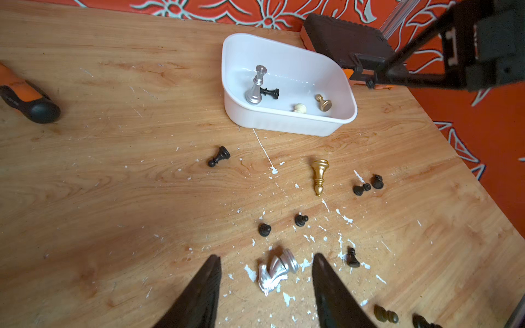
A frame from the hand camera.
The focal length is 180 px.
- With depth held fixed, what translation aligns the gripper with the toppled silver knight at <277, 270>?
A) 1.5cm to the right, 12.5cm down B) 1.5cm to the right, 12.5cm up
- A) 1.5cm to the right, 12.5cm down
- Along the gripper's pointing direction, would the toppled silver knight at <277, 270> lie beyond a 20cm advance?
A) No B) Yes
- A) No
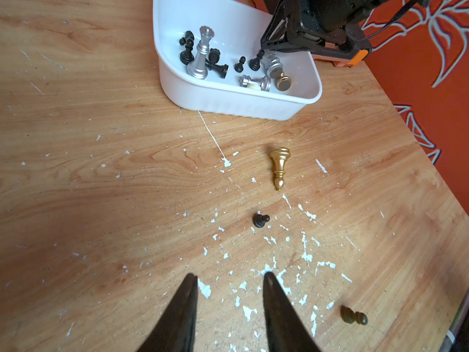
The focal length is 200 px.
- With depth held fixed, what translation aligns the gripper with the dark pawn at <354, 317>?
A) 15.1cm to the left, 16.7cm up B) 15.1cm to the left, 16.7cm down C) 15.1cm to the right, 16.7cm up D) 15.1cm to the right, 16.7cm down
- D) 15.1cm to the right, 16.7cm down
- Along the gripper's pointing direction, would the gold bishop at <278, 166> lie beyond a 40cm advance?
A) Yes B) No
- B) No
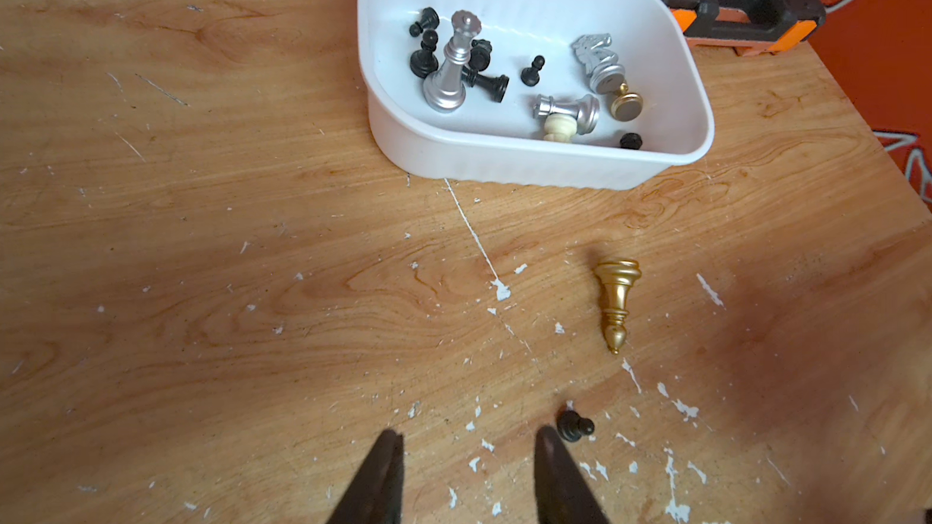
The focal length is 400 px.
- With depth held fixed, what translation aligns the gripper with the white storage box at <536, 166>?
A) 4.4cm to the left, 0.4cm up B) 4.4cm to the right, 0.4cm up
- B) 4.4cm to the right, 0.4cm up
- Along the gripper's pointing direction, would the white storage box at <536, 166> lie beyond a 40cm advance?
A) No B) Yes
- A) No
